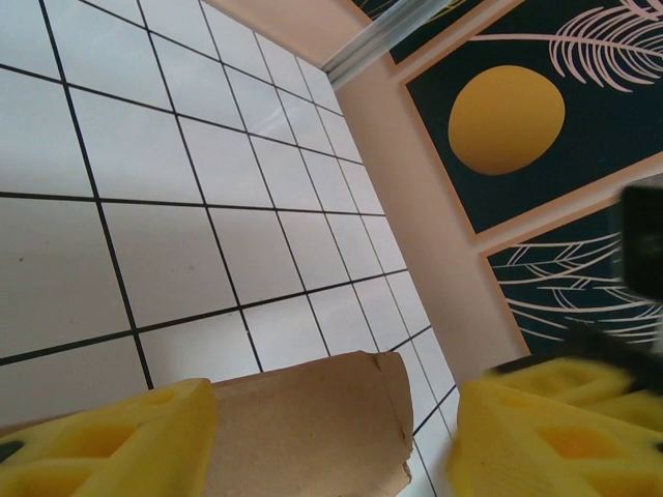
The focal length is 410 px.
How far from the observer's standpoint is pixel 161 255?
1.046ft

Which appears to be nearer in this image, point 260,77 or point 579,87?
point 260,77

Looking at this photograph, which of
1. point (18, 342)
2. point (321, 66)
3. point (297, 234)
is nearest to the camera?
point (18, 342)

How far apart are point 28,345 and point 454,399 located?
0.567 m

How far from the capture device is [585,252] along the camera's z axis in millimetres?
615

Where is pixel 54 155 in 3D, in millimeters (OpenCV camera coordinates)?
(-191, -66, 282)

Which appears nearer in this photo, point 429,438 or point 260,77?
point 429,438

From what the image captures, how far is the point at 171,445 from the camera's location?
7.2 centimetres

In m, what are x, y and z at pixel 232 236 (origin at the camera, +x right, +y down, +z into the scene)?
(-0.092, -0.014, 0.390)

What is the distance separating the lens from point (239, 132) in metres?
0.470

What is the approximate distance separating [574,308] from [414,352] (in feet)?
0.863

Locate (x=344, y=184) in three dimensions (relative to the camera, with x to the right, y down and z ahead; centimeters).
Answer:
(2.3, -10.1, 63.1)

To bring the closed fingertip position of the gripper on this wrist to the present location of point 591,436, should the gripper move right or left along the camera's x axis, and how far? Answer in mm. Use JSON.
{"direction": "right", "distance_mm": 44}

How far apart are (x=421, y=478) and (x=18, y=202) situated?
18.59 inches

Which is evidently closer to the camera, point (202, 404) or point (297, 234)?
point (202, 404)

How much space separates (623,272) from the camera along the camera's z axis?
5.46 inches

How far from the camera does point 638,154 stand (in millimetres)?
579

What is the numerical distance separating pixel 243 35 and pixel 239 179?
0.265 m

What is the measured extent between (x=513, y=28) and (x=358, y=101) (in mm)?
290

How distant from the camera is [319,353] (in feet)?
1.381

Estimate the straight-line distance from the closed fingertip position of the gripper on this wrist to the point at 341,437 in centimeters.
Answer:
6.9

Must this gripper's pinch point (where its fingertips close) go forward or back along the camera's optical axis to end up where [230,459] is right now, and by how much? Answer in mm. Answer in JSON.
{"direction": "forward", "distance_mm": 20}

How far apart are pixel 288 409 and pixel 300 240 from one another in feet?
1.138

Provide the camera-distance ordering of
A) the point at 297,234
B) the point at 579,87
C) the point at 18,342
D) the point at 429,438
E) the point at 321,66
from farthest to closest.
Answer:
the point at 321,66 > the point at 579,87 > the point at 429,438 > the point at 297,234 > the point at 18,342

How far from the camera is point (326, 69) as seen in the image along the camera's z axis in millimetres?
806

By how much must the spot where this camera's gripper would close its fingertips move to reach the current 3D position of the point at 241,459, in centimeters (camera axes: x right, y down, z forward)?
(-2.6, 2.5, 2.3)

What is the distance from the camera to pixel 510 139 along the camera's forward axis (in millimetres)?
666
